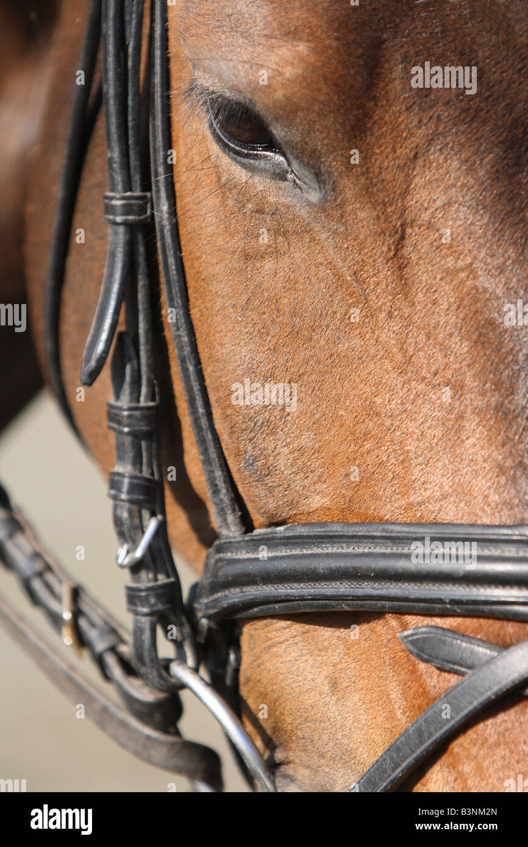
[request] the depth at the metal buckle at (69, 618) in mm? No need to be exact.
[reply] 450 mm
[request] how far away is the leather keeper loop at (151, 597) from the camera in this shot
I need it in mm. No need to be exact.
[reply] 373 mm
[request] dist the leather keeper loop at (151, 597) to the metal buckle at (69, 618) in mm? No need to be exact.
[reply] 91 mm
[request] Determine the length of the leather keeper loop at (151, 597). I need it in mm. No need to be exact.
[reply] 17 mm
